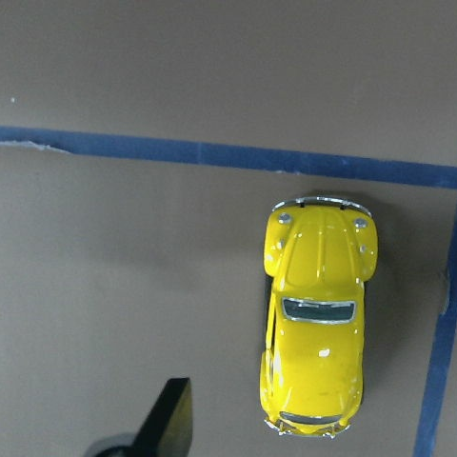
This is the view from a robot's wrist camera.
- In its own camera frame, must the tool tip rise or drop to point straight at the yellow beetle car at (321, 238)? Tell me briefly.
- Go up.
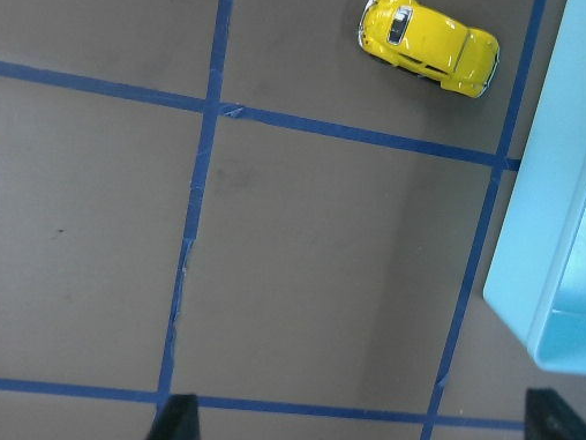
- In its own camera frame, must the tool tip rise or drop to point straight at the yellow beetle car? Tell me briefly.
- Go up.
